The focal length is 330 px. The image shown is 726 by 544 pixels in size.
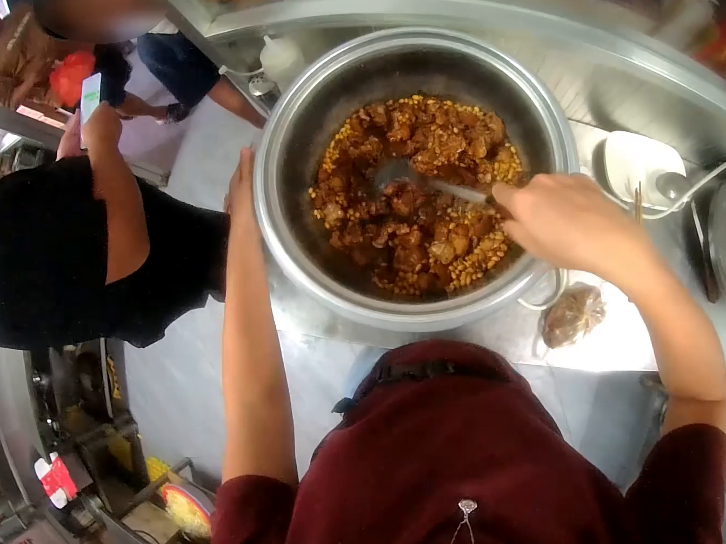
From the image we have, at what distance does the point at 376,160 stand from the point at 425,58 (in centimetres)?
16.8

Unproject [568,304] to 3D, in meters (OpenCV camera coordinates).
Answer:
(0.357, 0.056, 0.501)

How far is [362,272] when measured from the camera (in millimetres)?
482

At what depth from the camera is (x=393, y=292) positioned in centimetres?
45.2

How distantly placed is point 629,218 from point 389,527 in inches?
10.49

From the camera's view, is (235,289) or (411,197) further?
(411,197)

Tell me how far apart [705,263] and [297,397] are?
4.579 ft

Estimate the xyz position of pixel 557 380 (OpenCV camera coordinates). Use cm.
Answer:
(84.3, 48.4, 123.1)

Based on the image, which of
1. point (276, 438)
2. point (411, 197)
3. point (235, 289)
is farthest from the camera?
point (411, 197)

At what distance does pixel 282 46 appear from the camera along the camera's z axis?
1.343 ft

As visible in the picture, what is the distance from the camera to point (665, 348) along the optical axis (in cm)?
17.3

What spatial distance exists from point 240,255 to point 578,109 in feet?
2.079

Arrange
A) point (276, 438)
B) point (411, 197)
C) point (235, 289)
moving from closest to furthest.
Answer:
point (276, 438) → point (235, 289) → point (411, 197)

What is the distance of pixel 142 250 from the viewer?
390 mm

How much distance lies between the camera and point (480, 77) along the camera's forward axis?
37.2cm

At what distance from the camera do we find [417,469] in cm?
21.1

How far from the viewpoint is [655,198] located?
46.7 centimetres

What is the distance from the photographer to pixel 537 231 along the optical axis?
0.663 ft

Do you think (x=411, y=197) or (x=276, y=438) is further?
(x=411, y=197)

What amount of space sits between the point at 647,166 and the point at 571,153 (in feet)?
1.289

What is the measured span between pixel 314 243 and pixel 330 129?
18.0cm

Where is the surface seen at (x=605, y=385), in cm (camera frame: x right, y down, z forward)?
(111.8, 54.0, 118.3)
